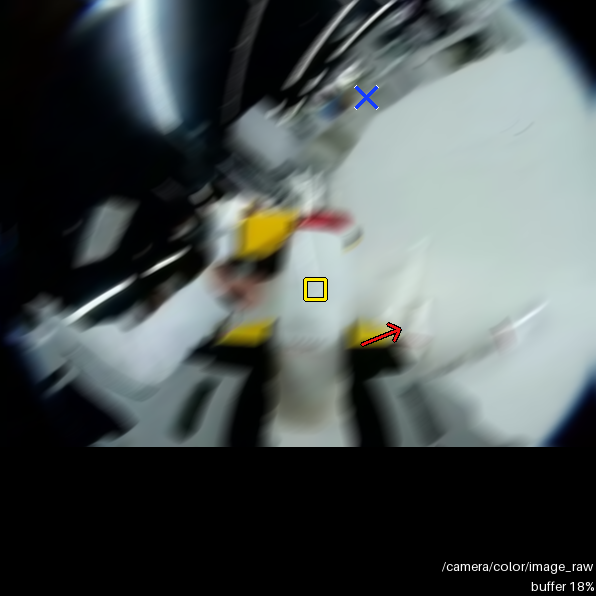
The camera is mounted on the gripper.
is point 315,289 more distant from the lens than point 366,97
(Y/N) N
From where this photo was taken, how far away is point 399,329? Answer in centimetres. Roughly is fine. ~20 centimeters
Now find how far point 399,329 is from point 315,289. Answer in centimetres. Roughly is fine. ~17 centimeters
